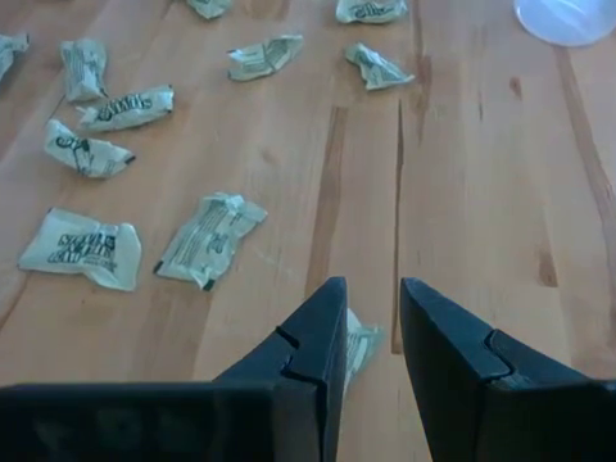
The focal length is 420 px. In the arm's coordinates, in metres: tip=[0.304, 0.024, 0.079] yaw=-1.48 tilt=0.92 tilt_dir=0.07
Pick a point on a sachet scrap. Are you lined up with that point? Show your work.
Sachet scrap: at (361, 345)
Spot straight below the gripper: (358, 378)
Gap right in the picture: about 0.001 m
Gap up in the picture: about 0.015 m
Picture right, in the arm's axes = (cos(yaw), sin(yaw)) = (cos(-1.48), sin(-1.48)) = (0.091, -0.996)
Picture up, in the arm's axes = (-sin(yaw), cos(yaw)) = (0.996, 0.091)
Move = gap right * picture right + gap up * picture up = 0.001 * (0.091, -0.996) + 0.015 * (0.996, 0.091) = (0.015, 0.000) m
Target = tip + move = (0.304, 0.024) + (0.015, 0.000) = (0.319, 0.024) m
Distance to move = sqrt(0.015^2 + 0.000^2) = 0.015 m
Lined up (within 0.02 m)? 0.015 < 0.02, so yes
